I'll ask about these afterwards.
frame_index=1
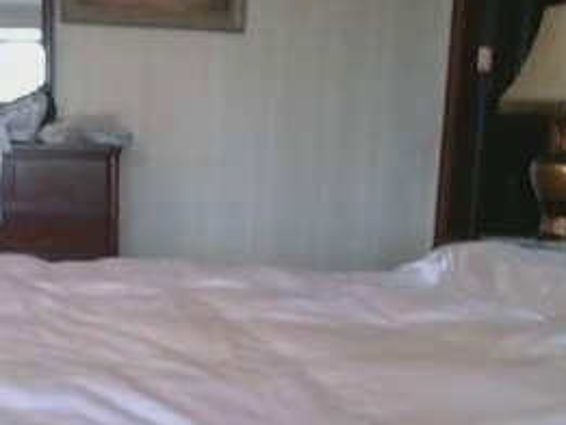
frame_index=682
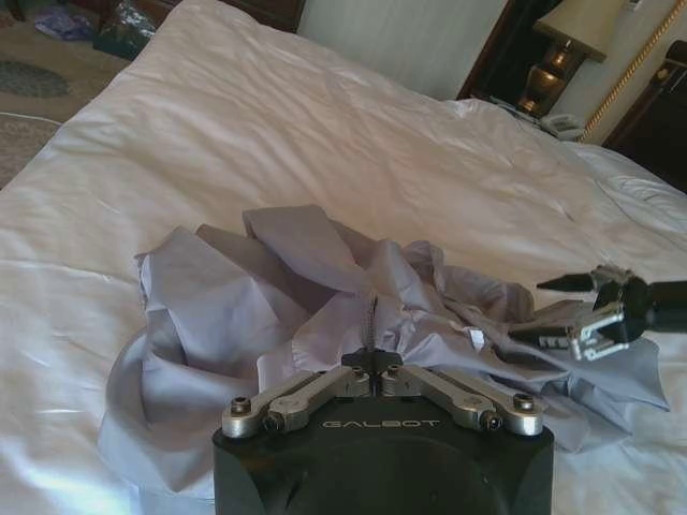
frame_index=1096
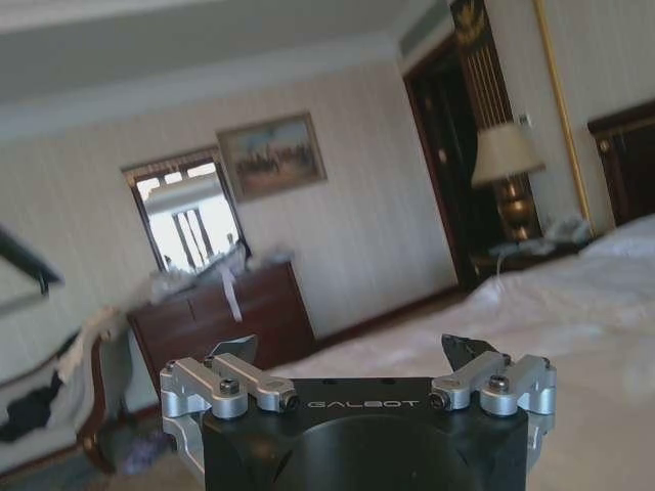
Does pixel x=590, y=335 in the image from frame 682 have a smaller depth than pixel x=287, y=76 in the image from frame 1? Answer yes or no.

yes

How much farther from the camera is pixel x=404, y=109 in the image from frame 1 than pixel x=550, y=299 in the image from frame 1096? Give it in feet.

9.2 feet

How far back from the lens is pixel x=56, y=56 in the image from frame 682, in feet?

around 7.0 feet

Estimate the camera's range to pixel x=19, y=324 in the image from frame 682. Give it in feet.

around 0.9 feet

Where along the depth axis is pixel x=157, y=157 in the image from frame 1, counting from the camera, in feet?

around 12.7 feet

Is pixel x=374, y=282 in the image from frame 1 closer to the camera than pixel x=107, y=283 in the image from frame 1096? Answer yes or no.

yes

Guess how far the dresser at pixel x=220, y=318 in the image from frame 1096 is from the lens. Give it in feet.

around 9.4 feet

